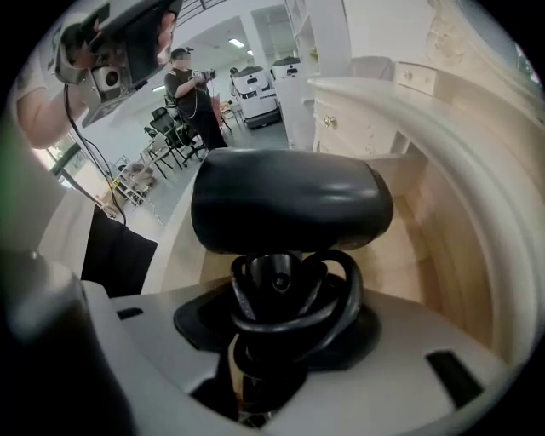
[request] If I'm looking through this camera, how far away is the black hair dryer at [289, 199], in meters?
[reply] 0.066 m
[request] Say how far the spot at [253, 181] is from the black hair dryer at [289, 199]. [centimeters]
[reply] 2.1 cm
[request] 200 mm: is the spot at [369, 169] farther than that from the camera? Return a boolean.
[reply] false
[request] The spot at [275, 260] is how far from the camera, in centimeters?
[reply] 7.9 cm
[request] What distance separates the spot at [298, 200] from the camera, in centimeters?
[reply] 6.7 cm
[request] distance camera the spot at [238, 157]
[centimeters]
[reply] 6.9 cm
